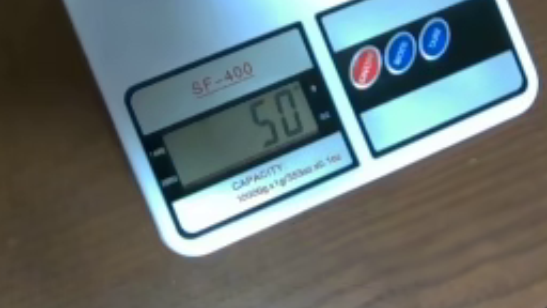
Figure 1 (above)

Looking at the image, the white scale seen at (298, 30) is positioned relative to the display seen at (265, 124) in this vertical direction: up.
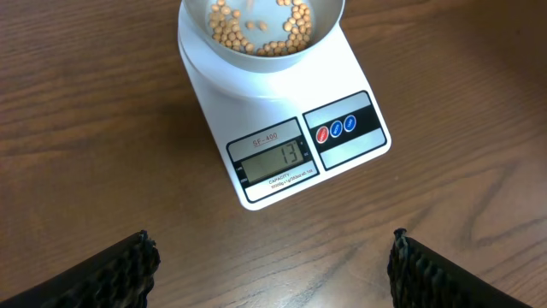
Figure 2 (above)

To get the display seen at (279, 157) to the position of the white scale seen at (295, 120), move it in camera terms 1.4 centimetres right, 3.3 centimetres up and 0.5 centimetres forward.
